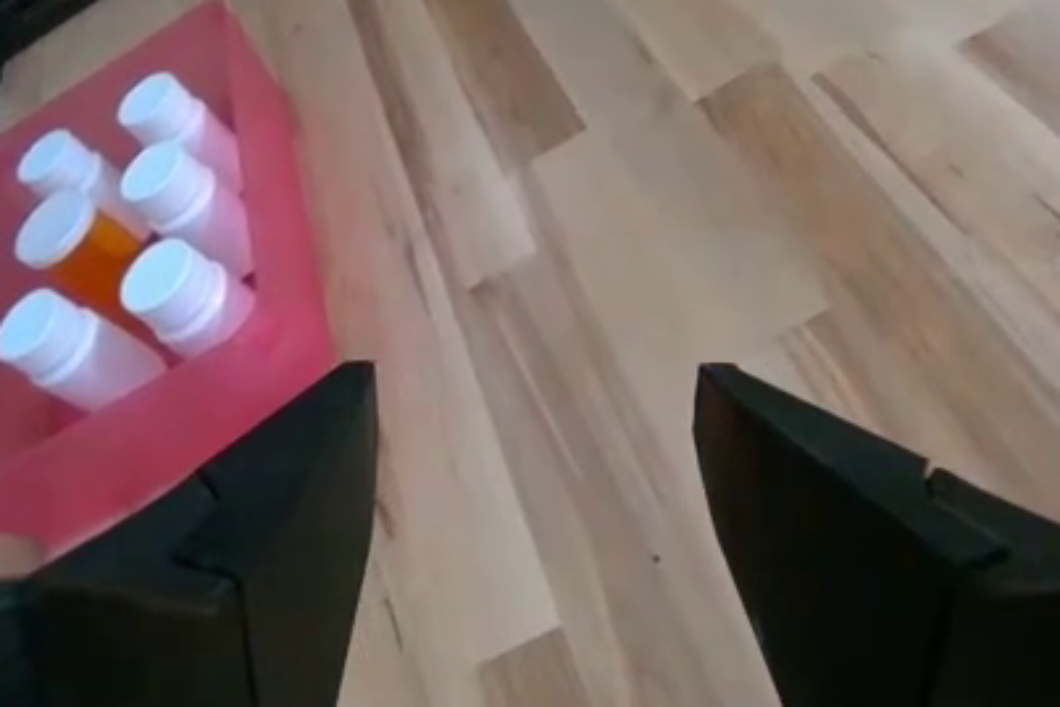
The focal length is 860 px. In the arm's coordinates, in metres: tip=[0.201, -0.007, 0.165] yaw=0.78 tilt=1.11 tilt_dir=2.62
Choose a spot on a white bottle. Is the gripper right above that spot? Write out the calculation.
White bottle: pixel (185, 298)
Where the gripper would land: (809, 685)
Offset right in the image ~ -0.196 m
Offset up in the image ~ 0.149 m
Image right, in the arm's axes = (cos(yaw), sin(yaw)) = (cos(0.78), sin(0.78)) = (0.711, 0.703)
Image up, in the arm's axes = (-sin(yaw), cos(yaw)) = (-0.703, 0.711)
Move = offset right * image right + offset up * image up = -0.196 * (0.711, 0.703) + 0.149 * (-0.703, 0.711) = (-0.244, -0.032) m
Target = tip + move = (0.201, -0.007) + (-0.244, -0.032) = (-0.043, -0.039) m
Distance to move = sqrt((-0.244)**2 + (-0.032)**2) = 0.246 m
Lined up (within 0.02 m)? 0.246 >= 0.02, so no
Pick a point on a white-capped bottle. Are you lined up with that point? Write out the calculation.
White-capped bottle: pixel (64, 166)
Where the gripper would land: (809, 685)
Offset right in the image ~ -0.298 m
Offset up in the image ~ 0.259 m
Image right, in the arm's axes = (cos(yaw), sin(yaw)) = (cos(0.78), sin(0.78)) = (0.711, 0.703)
Image up, in the arm's axes = (-sin(yaw), cos(yaw)) = (-0.703, 0.711)
Move = offset right * image right + offset up * image up = -0.298 * (0.711, 0.703) + 0.259 * (-0.703, 0.711) = (-0.394, -0.025) m
Target = tip + move = (0.201, -0.007) + (-0.394, -0.025) = (-0.193, -0.032) m
Distance to move = sqrt((-0.394)**2 + (-0.025)**2) = 0.395 m
Lined up (within 0.02 m)? 0.395 >= 0.02, so no
